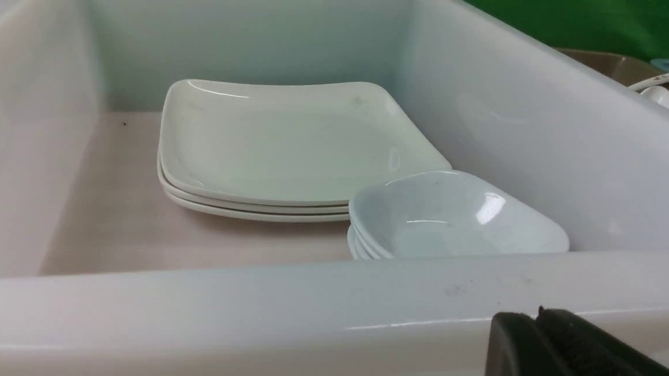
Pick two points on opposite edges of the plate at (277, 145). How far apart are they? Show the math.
Real span ≈ 23.6 cm
Opposite edges: (160, 142), (432, 145)
Span in the image = √((432 - 160)² + (145 - 142)²) = 272 px
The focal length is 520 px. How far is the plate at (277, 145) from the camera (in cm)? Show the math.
Depth = focal length · real span / span in the image = 520 · 23.6 / 272 = 45.1 cm
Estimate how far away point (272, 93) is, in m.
0.57
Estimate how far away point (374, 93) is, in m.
0.57
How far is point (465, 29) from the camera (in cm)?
47.2
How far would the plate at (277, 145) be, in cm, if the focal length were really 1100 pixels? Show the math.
Depth = focal length · real span / span in the image = 1100 · 23.6 / 272 = 95.4 cm
